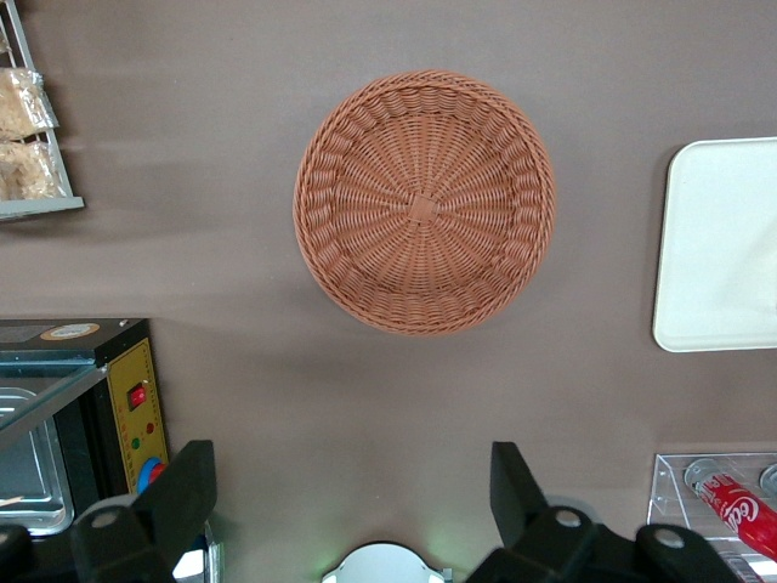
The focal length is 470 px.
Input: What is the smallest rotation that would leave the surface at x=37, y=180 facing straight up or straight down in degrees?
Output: 15°.
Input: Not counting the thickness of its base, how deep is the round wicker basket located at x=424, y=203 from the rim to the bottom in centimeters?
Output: 4.6 cm.
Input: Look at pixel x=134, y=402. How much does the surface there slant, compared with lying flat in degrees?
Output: 90°.
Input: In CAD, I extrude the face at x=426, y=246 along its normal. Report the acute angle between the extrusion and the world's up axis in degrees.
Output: 0°.
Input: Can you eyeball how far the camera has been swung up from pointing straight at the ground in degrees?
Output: 14°.
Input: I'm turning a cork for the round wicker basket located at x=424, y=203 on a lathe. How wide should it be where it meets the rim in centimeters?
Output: 27.5 cm.
